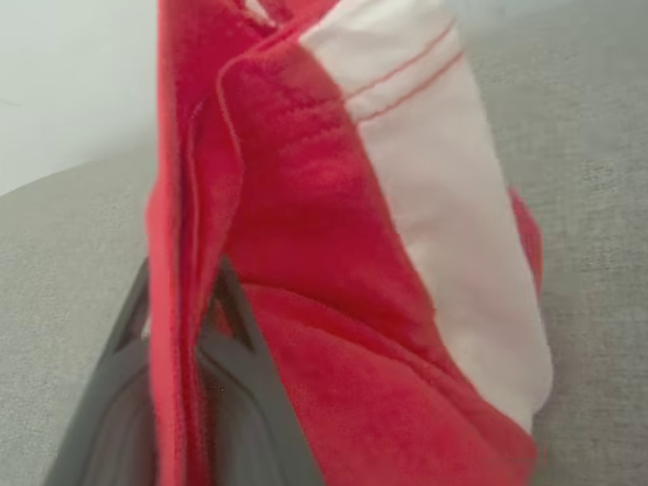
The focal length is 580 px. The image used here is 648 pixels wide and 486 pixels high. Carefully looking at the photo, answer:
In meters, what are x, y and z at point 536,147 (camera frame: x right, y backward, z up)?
(0.088, -0.263, 0.041)

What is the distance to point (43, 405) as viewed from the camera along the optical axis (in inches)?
12.61

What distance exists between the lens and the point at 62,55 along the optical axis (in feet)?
1.850

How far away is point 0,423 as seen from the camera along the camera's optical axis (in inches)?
12.76

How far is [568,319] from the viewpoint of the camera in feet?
0.708

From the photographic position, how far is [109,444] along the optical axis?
0.065 m

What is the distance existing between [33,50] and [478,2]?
0.440 metres

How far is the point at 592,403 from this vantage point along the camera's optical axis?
200 mm

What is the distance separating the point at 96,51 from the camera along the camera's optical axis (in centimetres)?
55.2

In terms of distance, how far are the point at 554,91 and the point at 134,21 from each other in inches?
15.41

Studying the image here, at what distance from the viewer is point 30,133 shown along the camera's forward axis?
0.689m

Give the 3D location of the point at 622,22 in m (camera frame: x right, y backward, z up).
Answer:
(0.138, -0.292, 0.104)

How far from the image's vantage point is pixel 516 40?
310 mm

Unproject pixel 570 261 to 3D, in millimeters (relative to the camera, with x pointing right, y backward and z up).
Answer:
(86, -228, -6)
